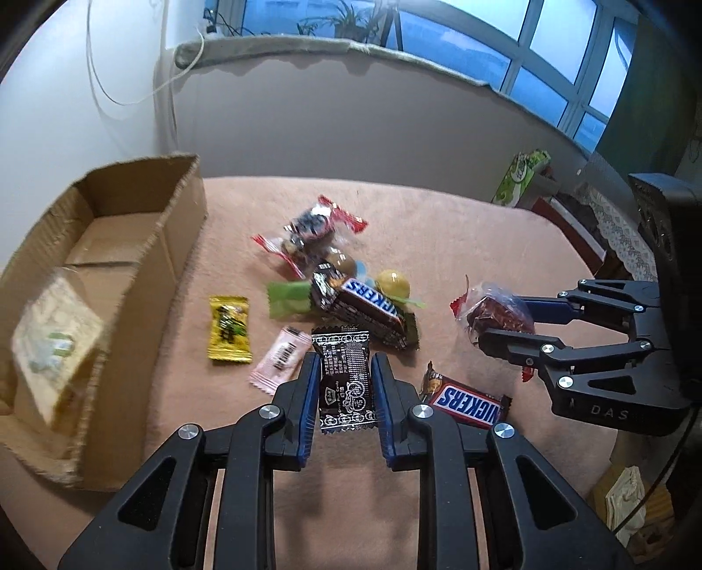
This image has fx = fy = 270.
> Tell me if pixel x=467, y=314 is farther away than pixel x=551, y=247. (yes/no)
no
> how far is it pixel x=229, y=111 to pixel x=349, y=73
~12.3 in
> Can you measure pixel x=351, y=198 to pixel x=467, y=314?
~7.8 in
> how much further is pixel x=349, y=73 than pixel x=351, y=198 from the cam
~8.2 in
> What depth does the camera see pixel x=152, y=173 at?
~7.7 in
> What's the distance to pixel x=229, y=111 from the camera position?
~20.6 in
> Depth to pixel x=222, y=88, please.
~18.5 in
